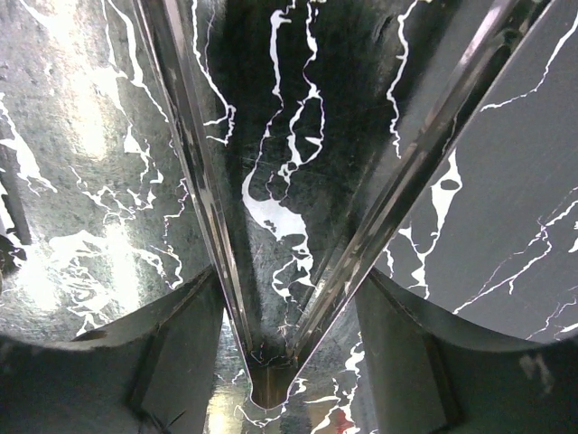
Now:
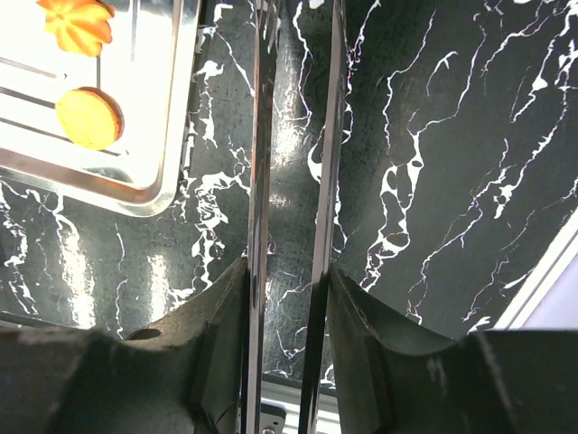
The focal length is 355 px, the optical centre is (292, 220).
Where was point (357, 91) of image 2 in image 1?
[328, 55]
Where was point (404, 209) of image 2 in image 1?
[422, 254]
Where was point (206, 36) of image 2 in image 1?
out of view
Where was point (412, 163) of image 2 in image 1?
[441, 184]
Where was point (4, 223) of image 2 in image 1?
out of view
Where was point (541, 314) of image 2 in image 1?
out of view
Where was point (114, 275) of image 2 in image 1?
out of view
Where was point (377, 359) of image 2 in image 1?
on the gripper
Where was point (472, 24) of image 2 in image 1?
out of view
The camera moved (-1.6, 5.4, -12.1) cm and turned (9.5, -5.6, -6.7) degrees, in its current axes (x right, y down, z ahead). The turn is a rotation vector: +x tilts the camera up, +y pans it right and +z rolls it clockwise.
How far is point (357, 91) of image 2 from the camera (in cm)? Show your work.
Match in image 1: (328, 55)
Lens distortion: small
Without the rotation = (328, 55) rotated by (-9.5, 5.6, 6.7) degrees = (375, 127)
Disparity in y = 127 − 91 = 36 px
Pixels from centre = 127 − 220 = -93 px
Depth = (focal length × move down − pixels from centre × move ahead) / disparity = (355 × 5.4 − (-93) × (-12.1)) / 36 = (1917 − 1125.3) / 36 = 791.7 / 36 = 22.0 cm
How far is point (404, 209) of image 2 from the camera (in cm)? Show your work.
Match in image 1: (422, 254)
Lens distortion: small
Without the rotation = (422, 254) rotated by (-9.5, 5.6, 6.7) degrees = (459, 336)
Disparity in y = 336 − 209 = 127 px
Pixels from centre = 336 − 220 = 116 px
Depth = (focal length × move down − pixels from centre × move ahead) / disparity = (355 × 5.4 − 116 × (-12.1)) / 127 = (1917 − (-1403.6)) / 127 = 3320.6 / 127 = 26.1 cm
